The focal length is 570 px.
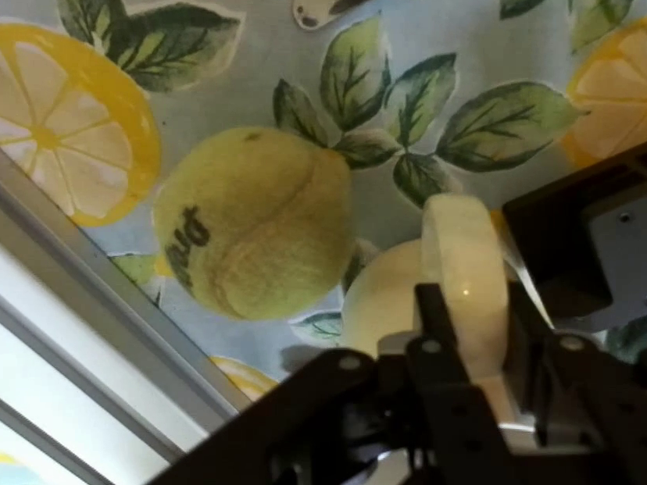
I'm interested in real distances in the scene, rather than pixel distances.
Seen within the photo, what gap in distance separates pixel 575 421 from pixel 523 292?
0.056 m

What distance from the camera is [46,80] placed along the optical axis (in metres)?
0.210

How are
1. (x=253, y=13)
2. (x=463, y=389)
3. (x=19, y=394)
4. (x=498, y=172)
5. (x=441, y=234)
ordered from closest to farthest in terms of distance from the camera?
(x=463, y=389) → (x=441, y=234) → (x=253, y=13) → (x=498, y=172) → (x=19, y=394)

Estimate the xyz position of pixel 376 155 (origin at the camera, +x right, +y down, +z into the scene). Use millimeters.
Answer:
(20, -33, 218)

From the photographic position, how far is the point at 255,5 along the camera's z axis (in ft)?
0.631

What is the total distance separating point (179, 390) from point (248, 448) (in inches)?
6.52

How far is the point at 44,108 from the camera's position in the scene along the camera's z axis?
21.6cm

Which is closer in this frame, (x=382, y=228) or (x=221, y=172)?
(x=221, y=172)

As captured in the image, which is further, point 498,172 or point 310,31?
point 498,172

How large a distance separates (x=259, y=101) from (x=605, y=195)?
129mm

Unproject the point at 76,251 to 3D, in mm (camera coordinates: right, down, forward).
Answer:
(-97, 4, 236)

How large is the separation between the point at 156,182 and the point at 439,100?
11.2 cm

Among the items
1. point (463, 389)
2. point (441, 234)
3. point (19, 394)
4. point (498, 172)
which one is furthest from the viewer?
point (19, 394)

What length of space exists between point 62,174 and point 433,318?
0.527 ft

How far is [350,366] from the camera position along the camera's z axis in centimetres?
11.7

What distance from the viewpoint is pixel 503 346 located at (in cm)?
15.1

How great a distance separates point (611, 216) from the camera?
0.594ft

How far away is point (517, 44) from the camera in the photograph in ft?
0.637

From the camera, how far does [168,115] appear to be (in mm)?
214

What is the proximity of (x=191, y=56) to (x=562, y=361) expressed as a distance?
0.512ft

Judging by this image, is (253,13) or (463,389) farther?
(253,13)

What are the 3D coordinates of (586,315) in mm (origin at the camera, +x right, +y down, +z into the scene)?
(96, 27, 202)

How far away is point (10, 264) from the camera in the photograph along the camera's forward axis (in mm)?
209
